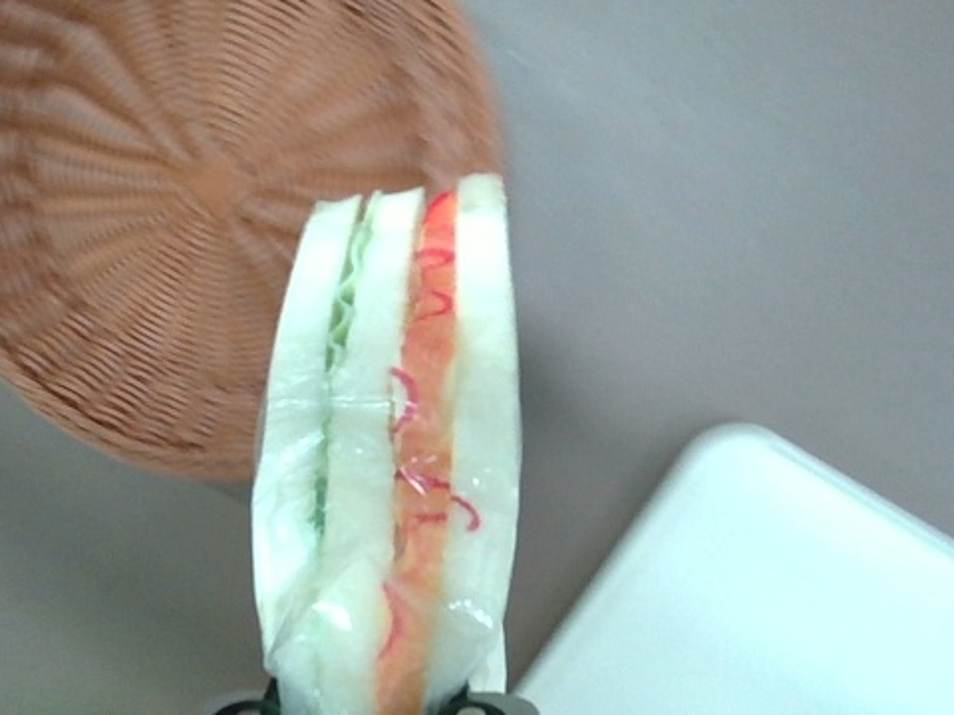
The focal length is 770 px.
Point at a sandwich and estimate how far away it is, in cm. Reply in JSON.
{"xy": [386, 521], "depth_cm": 14.3}
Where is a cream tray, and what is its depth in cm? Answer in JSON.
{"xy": [813, 658], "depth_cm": 44.4}
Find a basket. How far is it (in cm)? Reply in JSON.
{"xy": [179, 179], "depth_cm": 40.6}
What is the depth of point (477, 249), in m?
0.176
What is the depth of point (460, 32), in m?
0.328
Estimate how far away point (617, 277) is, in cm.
40.4
